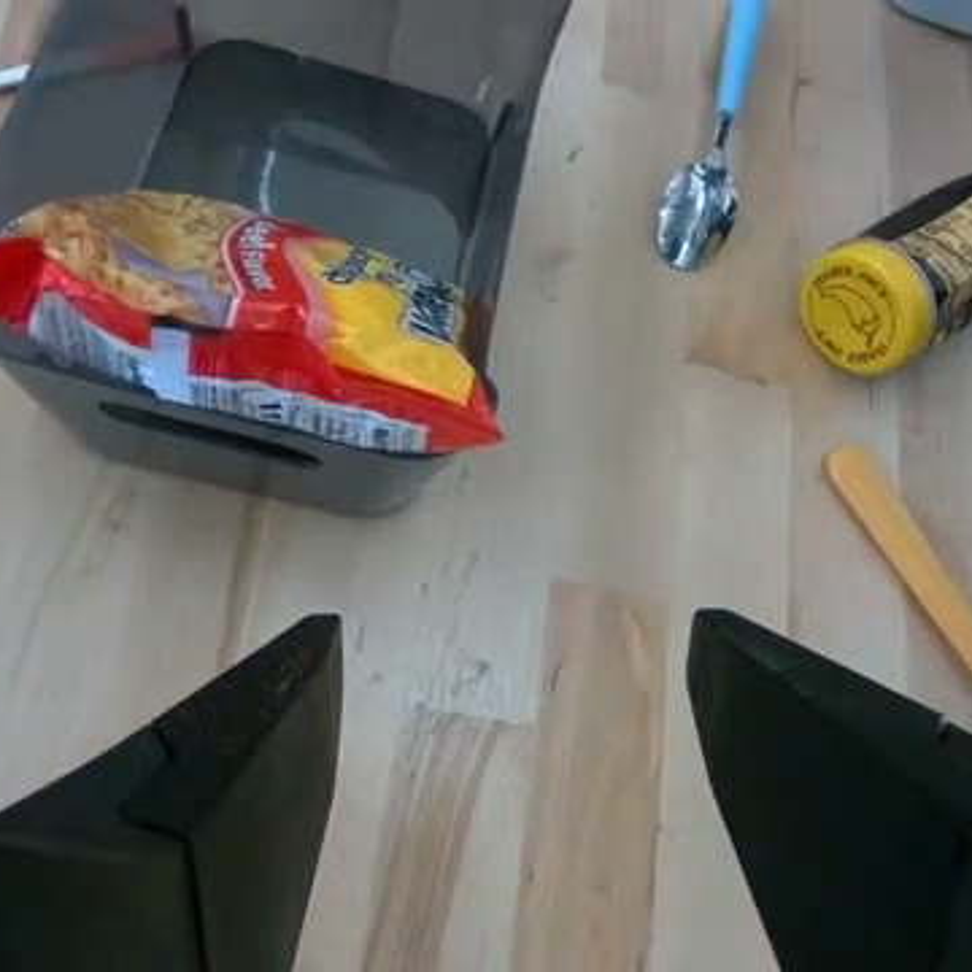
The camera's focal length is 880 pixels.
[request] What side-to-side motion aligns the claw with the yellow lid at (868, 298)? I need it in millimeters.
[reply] Probably 142 mm to the right.
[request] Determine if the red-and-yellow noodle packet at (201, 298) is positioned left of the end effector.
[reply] Yes
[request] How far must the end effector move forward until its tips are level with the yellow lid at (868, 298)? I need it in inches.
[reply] The yellow lid at (868, 298) is 8.6 in ahead.
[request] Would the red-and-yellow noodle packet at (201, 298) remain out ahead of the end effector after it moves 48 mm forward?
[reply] Yes
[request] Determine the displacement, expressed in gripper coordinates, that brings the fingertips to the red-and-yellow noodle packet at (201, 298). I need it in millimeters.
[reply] It's 61 mm to the left, 31 mm up and 93 mm forward.
